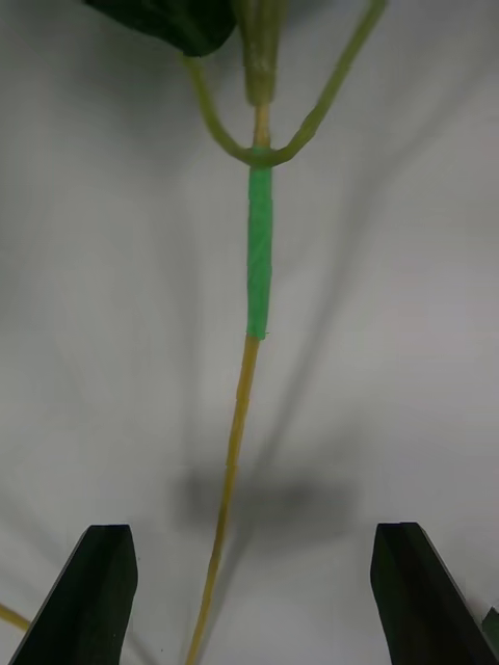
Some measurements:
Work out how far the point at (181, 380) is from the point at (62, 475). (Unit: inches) About 1.9in.
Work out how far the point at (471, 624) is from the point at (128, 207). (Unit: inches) About 4.3in.
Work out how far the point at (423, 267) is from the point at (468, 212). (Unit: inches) About 0.6in.
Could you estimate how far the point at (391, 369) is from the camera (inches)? About 3.9in.
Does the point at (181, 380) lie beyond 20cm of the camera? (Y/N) N.
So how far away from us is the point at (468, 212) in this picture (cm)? About 8.6cm.
